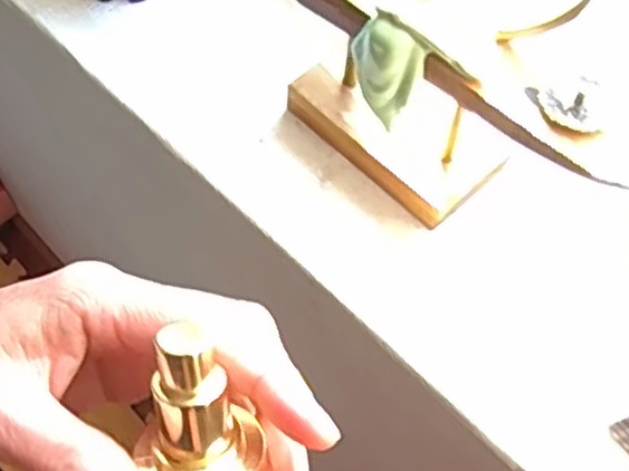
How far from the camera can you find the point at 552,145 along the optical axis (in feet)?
1.27

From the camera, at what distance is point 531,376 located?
458mm

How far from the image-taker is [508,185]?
49.6 centimetres

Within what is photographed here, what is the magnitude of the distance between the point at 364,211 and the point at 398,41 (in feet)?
0.41

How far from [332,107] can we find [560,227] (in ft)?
0.52

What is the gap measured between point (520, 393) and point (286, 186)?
0.603ft

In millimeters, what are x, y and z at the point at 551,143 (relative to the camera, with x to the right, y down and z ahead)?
(111, -44, 388)

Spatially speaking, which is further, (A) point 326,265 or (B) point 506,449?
(A) point 326,265

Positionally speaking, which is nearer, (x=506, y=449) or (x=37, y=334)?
(x=37, y=334)

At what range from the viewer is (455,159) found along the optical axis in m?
0.49

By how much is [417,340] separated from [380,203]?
0.302ft

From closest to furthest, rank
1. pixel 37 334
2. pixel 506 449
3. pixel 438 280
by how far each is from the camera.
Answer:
pixel 37 334 < pixel 506 449 < pixel 438 280

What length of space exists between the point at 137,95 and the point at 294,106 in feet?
0.36

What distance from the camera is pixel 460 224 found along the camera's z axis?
494mm

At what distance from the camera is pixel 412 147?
0.49 metres

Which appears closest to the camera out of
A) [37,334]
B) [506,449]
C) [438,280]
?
[37,334]

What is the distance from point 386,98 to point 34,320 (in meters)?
0.27

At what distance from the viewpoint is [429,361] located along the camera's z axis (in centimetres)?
46.2

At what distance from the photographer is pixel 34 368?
0.22 metres

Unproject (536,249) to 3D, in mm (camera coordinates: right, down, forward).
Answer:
(131, 8, 490)

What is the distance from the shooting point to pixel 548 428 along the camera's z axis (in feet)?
1.45

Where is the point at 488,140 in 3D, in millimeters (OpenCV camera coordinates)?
(105, -59, 497)
